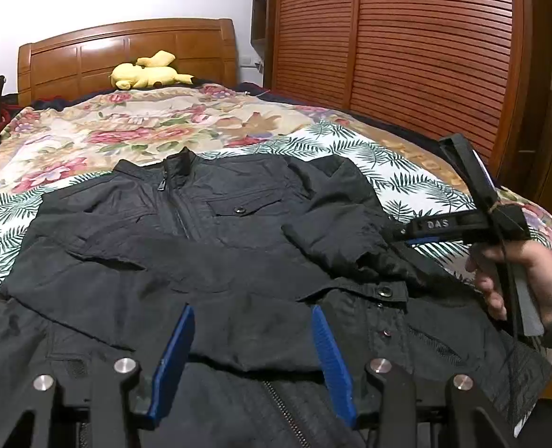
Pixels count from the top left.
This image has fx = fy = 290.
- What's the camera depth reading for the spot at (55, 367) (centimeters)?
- 16.8 centimetres
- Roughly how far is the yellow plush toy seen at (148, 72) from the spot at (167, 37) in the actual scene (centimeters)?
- 35.2 centimetres
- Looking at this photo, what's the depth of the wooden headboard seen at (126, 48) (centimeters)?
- 138.9 centimetres
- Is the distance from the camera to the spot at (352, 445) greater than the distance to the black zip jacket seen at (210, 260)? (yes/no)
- no
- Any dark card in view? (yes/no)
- no
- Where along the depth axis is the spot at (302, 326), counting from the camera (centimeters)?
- 23.6 centimetres
